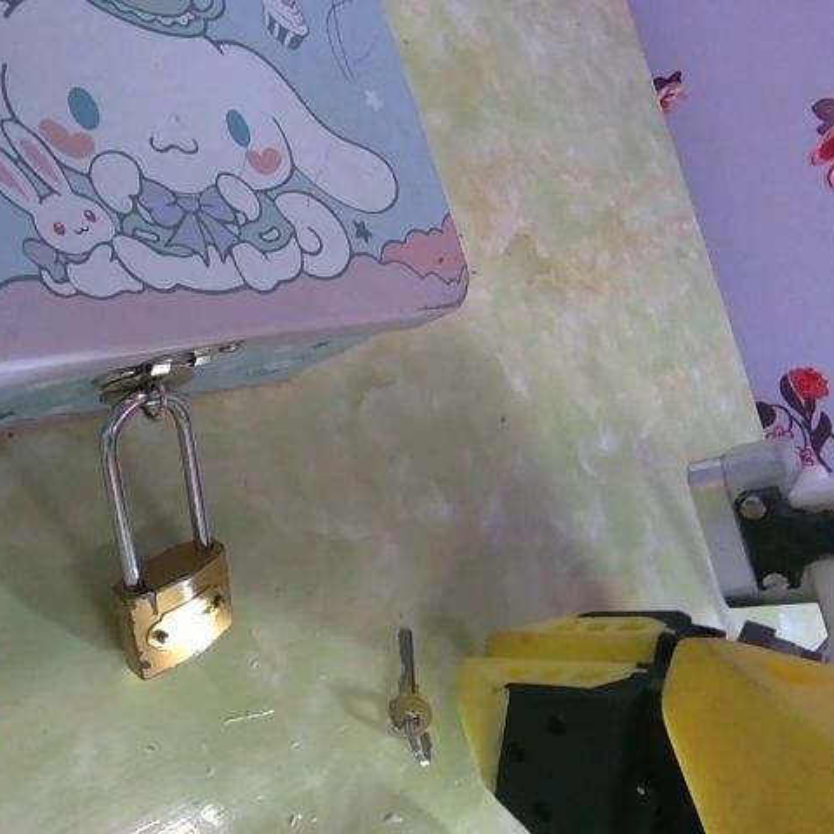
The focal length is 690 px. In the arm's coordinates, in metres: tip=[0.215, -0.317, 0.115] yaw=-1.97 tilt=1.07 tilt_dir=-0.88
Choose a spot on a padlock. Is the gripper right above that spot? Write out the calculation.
Padlock: at (172, 608)
Spot straight below the gripper: (60, 650)
Offset right in the image: about 0.019 m
Offset up in the image: about 0.010 m
Image right, in the arm's axes = (cos(yaw), sin(yaw)) = (cos(-1.97), sin(-1.97)) = (-0.389, -0.921)
Image up, in the arm's axes = (-sin(yaw), cos(yaw)) = (0.921, -0.389)
Move = offset right * image right + offset up * image up = 0.019 * (-0.389, -0.921) + 0.010 * (0.921, -0.389) = (0.002, -0.021) m
Target = tip + move = (0.215, -0.317) + (0.002, -0.021) = (0.217, -0.338) m
Distance to move = sqrt(0.002^2 + (-0.021)^2) = 0.021 m
Lined up (within 0.02 m)? 0.021 >= 0.02, so no
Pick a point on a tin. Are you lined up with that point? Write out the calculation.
Tin: at (21, 191)
Spot straight below the gripper: (60, 650)
Offset right in the image: about -0.046 m
Offset up in the image: about 0.066 m
Image right, in the arm's axes = (cos(yaw), sin(yaw)) = (cos(-1.97), sin(-1.97)) = (-0.389, -0.921)
Image up, in the arm's axes = (-sin(yaw), cos(yaw)) = (0.921, -0.389)
Move = offset right * image right + offset up * image up = -0.046 * (-0.389, -0.921) + 0.066 * (0.921, -0.389) = (0.079, 0.017) m
Target = tip + move = (0.215, -0.317) + (0.079, 0.017) = (0.294, -0.300) m
Distance to move = sqrt(0.079^2 + 0.017^2) = 0.081 m
Lined up (within 0.02 m)? 0.081 >= 0.02, so no
